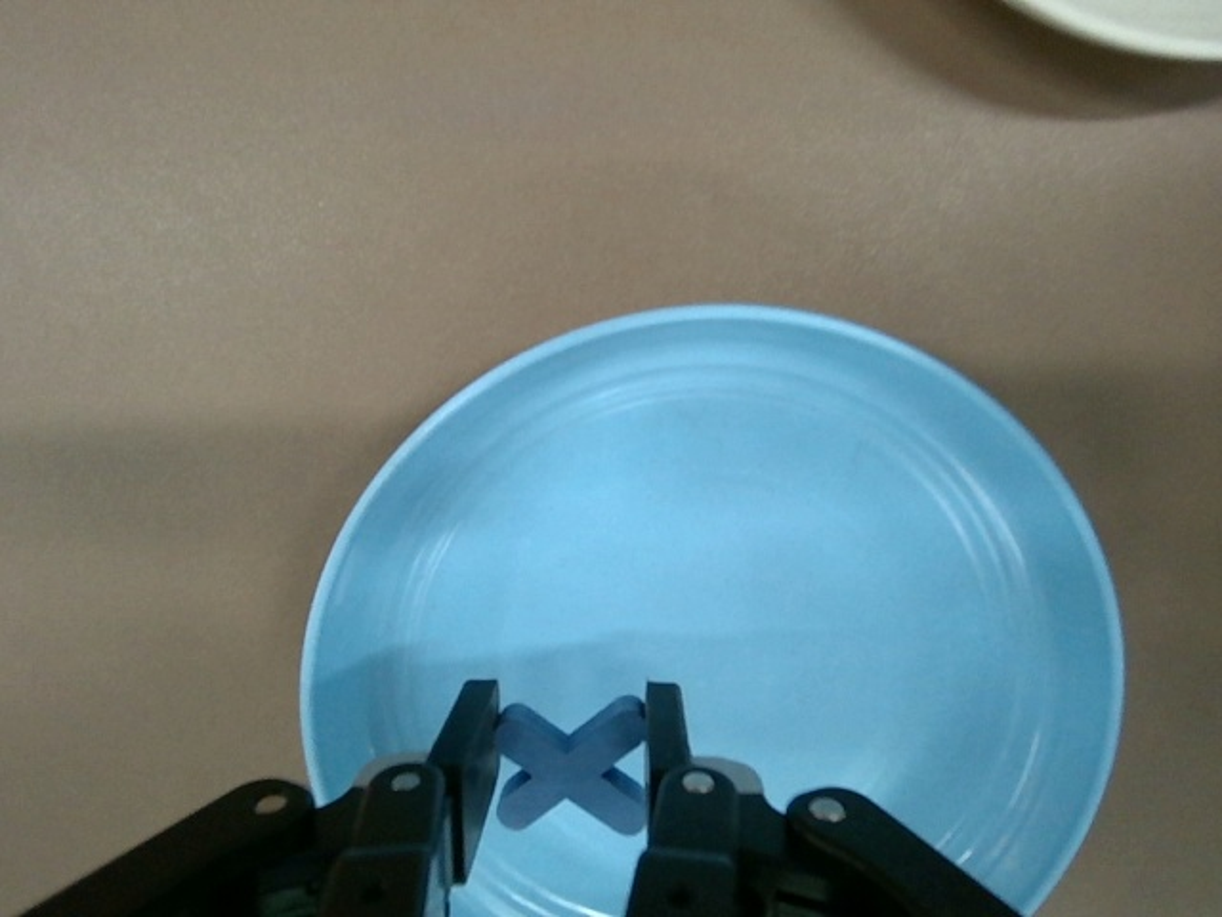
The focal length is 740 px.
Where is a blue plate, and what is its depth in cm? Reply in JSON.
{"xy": [757, 507], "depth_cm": 18.7}
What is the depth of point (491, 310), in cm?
18.3
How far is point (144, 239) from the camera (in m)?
0.179
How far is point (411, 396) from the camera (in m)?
0.187
